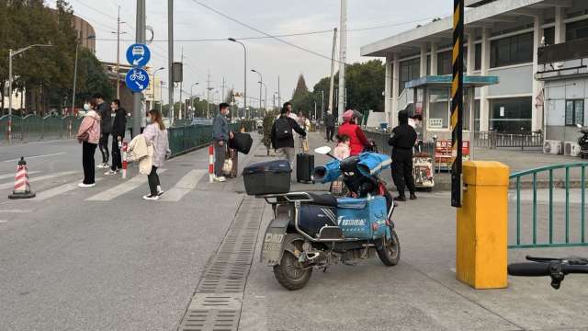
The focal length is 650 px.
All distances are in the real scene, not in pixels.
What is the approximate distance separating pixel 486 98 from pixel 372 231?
4246 cm

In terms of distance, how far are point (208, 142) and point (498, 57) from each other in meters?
25.2

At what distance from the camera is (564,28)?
38000 mm

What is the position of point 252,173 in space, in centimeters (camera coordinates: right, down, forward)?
(-39, 7, 598)

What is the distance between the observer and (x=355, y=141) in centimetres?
1180

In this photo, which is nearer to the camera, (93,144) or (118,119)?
(93,144)

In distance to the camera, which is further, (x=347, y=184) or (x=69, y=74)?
(x=69, y=74)

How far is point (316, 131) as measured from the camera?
226 ft

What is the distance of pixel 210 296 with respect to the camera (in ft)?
18.6

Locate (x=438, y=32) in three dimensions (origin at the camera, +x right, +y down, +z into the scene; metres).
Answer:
(11.77, -10.80, 52.47)

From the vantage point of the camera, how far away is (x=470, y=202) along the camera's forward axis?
597 cm

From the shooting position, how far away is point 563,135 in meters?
26.4

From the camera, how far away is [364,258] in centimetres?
666

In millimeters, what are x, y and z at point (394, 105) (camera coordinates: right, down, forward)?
(10330, -6179, 66250)

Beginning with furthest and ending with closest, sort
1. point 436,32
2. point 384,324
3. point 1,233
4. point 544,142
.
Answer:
point 436,32 > point 544,142 > point 1,233 > point 384,324

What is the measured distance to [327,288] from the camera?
6023 millimetres

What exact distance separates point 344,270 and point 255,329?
214cm

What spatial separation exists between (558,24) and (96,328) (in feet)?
126

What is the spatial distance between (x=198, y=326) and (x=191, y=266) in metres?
2.05

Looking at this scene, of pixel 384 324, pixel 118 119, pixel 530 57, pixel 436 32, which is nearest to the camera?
pixel 384 324

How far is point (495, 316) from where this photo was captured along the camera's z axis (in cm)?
508

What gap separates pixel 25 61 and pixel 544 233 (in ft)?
174

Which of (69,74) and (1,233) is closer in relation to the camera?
(1,233)
